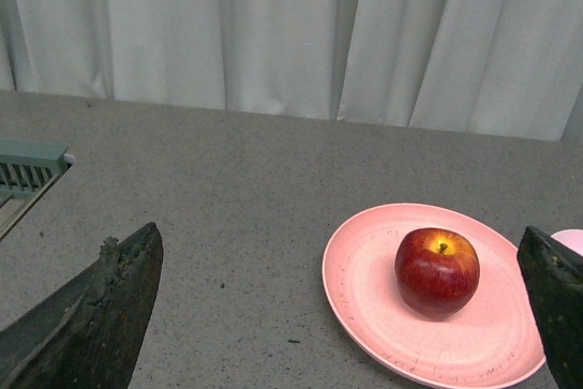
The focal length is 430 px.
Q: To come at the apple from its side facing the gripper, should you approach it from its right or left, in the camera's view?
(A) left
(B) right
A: (A)
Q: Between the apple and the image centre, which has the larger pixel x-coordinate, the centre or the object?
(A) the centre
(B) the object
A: (B)
